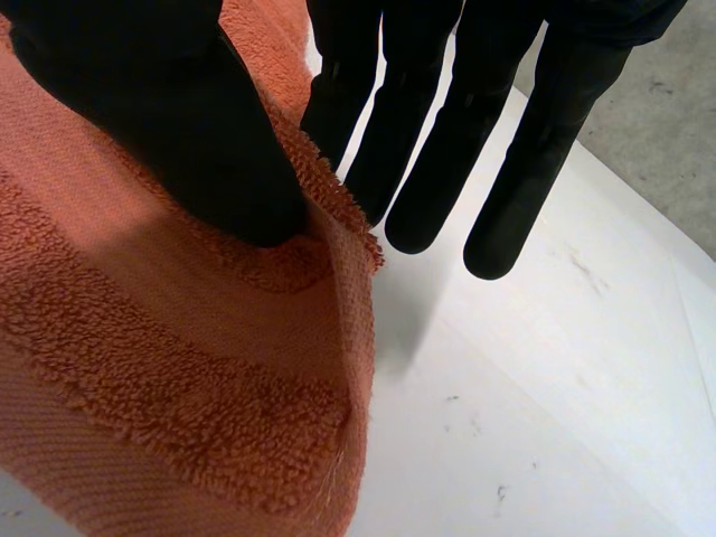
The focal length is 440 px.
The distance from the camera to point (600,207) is 0.443 metres.
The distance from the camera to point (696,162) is 0.572 metres.
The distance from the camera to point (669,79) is 0.547 metres.
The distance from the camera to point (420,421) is 0.153 metres.
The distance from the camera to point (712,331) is 0.380 metres.
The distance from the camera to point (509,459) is 0.162 metres.
